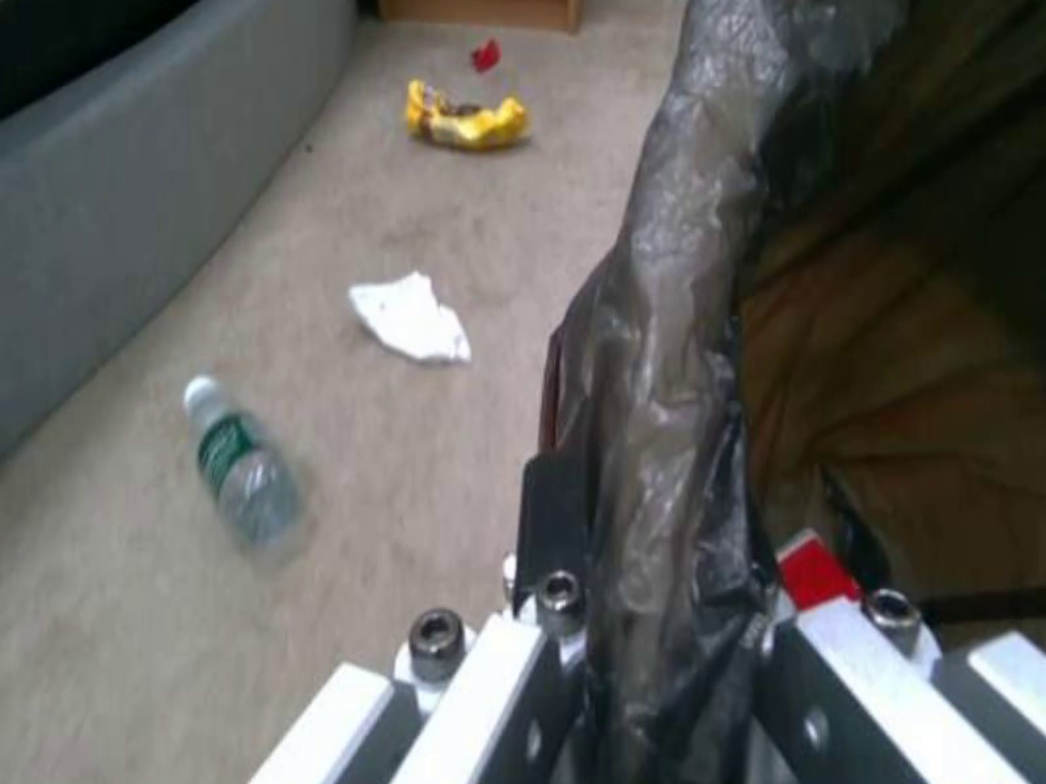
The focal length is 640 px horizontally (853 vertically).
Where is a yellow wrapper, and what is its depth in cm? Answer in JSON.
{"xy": [465, 118], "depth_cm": 89.5}
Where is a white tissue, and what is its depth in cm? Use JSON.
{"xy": [413, 318], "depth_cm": 65.2}
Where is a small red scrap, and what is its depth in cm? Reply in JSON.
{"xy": [486, 55], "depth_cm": 110.5}
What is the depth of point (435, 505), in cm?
53.0
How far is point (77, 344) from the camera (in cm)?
57.2
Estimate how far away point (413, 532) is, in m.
0.513
